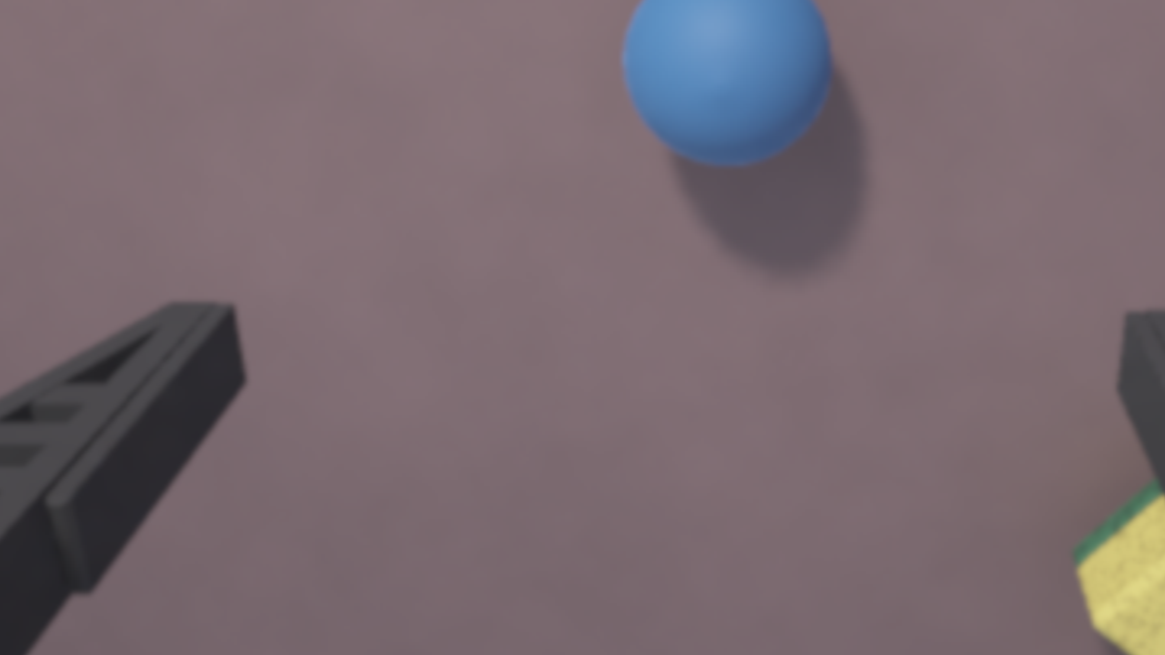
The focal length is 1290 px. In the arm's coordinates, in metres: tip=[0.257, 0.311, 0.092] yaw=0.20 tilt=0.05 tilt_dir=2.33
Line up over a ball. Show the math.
Ball: at (728, 59)
Where the gripper would land: (738, 78)
Error right in the image: about -0.001 m
Error up in the image: about 0.003 m
Image right, in the arm's axes = (cos(yaw), sin(yaw)) = (cos(0.20), sin(0.20)) = (0.980, 0.199)
Image up, in the arm's axes = (-sin(yaw), cos(yaw)) = (-0.199, 0.980)
Move = error right * image right + error up * image up = -0.001 * (0.980, 0.199) + 0.003 * (-0.199, 0.980) = (-0.002, 0.003) m
Target = tip + move = (0.257, 0.311) + (-0.002, 0.003) = (0.255, 0.314) m
Length of the move = sqrt((-0.002)^2 + 0.003^2) = 0.004 m
Lined up before moving (within 0.02 m)? 0.004 < 0.02, so yes
